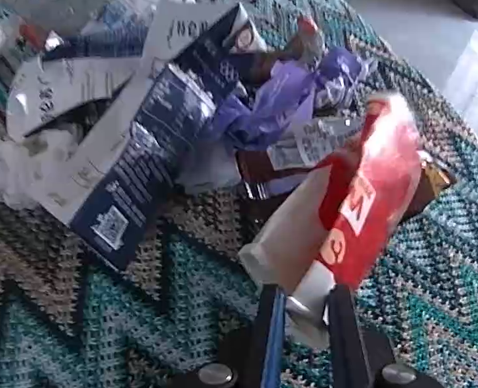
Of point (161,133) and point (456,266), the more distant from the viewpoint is point (456,266).
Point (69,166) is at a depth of 166 millimeters.
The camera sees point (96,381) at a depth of 153 millimeters.
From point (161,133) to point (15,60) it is 196 millimeters.
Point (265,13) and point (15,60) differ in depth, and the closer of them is point (15,60).
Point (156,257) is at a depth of 194 millimeters.
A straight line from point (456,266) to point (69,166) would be 208 millimeters long.
